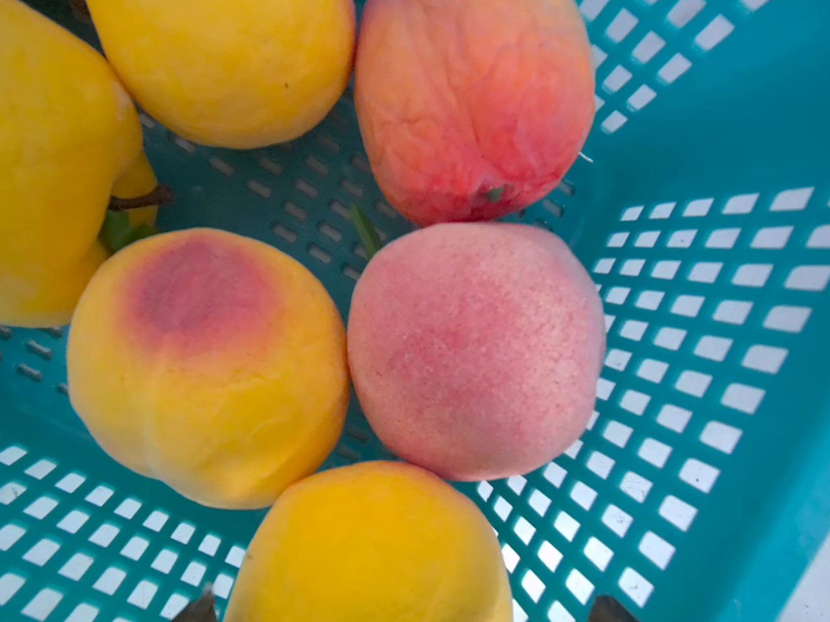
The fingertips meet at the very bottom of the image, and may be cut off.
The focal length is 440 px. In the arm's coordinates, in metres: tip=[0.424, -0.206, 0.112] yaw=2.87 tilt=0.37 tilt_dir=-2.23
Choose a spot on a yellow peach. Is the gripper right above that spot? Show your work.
Yellow peach: pixel (364, 606)
Going straight down, the gripper lands at: (394, 617)
Offset right in the image ≈ -0.006 m
Offset up in the image ≈ 0.003 m
Image right, in the arm's axes = (cos(yaw), sin(yaw)) = (cos(2.87), sin(2.87)) = (-0.963, 0.268)
Image up, in the arm's axes = (-sin(yaw), cos(yaw)) = (-0.268, -0.963)
Move = offset right × image right + offset up × image up = -0.006 × (-0.963, 0.268) + 0.003 × (-0.268, -0.963) = (0.005, -0.004) m
Goal = tip + move = (0.424, -0.206) + (0.005, -0.004) = (0.429, -0.210) m
Length of the move = √(0.005² + (-0.004)²) = 0.006 m
Lined up (within 0.02 m)? 0.006 < 0.02, so yes
